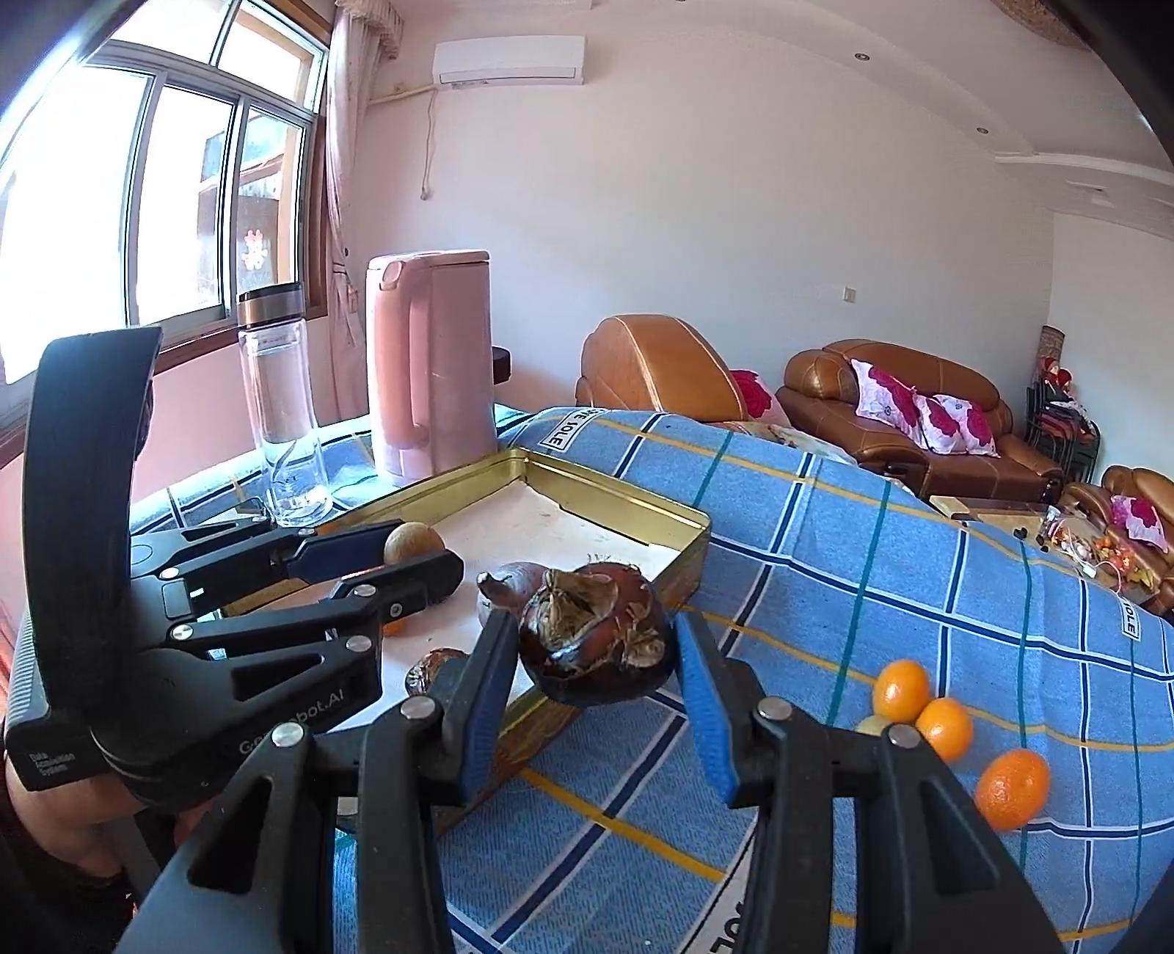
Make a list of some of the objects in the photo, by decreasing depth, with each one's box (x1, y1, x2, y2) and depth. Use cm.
- brown leather sofa: [776, 339, 1063, 501], 219.8 cm
- pink floral pillow: [851, 359, 922, 446], 193.9 cm
- pink floral pillow: [914, 394, 968, 455], 188.5 cm
- pink floral pillow: [730, 370, 791, 427], 186.3 cm
- brown leather sofa: [576, 314, 748, 423], 133.2 cm
- pink electric kettle: [366, 251, 497, 482], 37.7 cm
- gold metal tray: [226, 448, 710, 793], 34.9 cm
- clear glass bottle: [238, 283, 332, 526], 28.4 cm

